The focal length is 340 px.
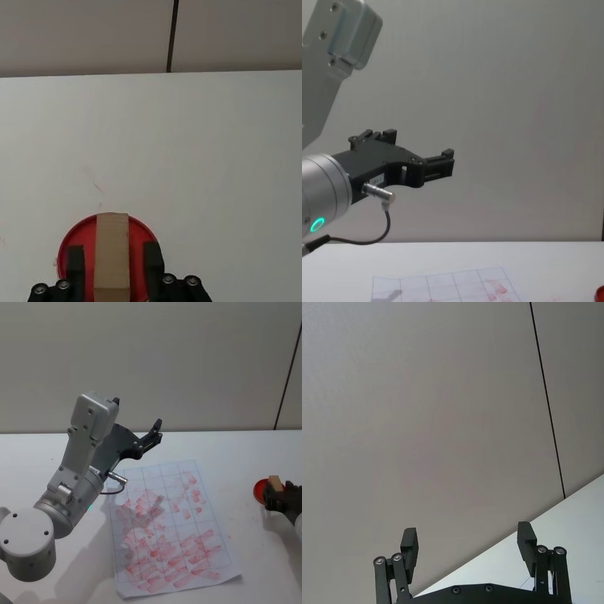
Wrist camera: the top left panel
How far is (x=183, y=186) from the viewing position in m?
0.255

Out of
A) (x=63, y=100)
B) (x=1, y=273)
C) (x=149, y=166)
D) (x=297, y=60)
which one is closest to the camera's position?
(x=1, y=273)

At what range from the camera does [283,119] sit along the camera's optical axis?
29.9cm

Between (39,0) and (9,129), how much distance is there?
109mm

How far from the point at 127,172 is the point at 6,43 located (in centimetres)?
16.9

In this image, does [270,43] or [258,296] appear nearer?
[258,296]

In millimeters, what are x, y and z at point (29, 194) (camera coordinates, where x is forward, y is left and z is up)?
(239, 89, -32)

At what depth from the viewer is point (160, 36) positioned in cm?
30.9

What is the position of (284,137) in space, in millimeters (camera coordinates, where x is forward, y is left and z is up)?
(289, -105, 11)

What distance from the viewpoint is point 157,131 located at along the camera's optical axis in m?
0.282

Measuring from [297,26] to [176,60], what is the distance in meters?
0.104

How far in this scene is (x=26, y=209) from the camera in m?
0.233

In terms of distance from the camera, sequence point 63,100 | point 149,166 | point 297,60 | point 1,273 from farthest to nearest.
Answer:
1. point 297,60
2. point 63,100
3. point 149,166
4. point 1,273

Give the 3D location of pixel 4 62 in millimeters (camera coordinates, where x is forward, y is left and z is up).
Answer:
(316, 141, 85)

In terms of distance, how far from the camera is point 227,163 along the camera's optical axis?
0.270 m

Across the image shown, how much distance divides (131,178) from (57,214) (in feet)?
0.200

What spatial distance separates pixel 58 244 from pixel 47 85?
0.153 m

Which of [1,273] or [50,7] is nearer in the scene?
[1,273]

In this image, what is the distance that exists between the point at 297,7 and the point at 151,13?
11.9 centimetres

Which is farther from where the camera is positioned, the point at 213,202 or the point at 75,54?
the point at 75,54

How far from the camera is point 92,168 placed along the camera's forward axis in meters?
0.257

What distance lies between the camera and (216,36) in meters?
0.315

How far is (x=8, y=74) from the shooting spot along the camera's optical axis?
32.6 cm
